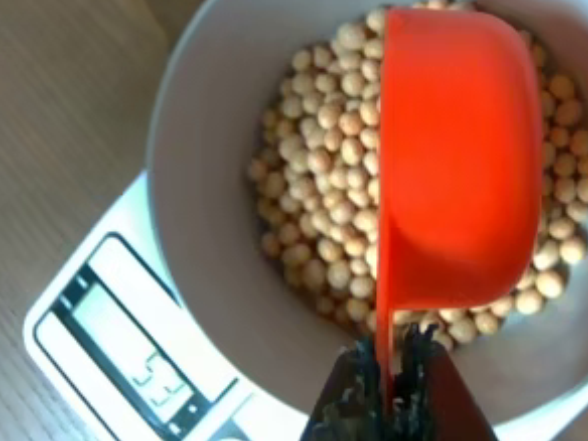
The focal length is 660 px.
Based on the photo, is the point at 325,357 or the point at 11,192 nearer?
the point at 325,357

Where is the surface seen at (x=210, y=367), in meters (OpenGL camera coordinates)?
(-0.027, -0.048, -0.226)

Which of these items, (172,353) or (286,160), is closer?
(286,160)

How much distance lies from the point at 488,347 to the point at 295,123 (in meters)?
0.08

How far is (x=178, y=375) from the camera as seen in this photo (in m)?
0.23

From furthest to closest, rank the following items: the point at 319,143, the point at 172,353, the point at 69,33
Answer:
the point at 69,33 → the point at 172,353 → the point at 319,143

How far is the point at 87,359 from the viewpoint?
0.800 feet

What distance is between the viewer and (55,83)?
0.876 feet

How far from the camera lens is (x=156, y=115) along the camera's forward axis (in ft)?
0.52

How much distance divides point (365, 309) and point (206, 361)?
0.233 ft

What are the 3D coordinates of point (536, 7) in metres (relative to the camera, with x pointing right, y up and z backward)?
(0.059, 0.052, -0.151)

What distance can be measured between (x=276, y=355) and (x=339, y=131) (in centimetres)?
6.0

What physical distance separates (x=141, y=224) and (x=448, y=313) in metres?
0.11

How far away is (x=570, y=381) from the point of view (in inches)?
5.12

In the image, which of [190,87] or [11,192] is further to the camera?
[11,192]

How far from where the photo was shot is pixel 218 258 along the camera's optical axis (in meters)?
0.17

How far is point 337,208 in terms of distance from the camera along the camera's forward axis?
175 mm

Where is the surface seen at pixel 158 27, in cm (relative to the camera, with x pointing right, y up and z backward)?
(-5.1, 7.4, -25.2)

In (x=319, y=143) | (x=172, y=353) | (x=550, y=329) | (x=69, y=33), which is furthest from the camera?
(x=69, y=33)

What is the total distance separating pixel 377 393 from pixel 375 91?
0.343 ft

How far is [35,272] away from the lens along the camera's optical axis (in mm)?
271

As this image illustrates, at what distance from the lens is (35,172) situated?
0.887 ft
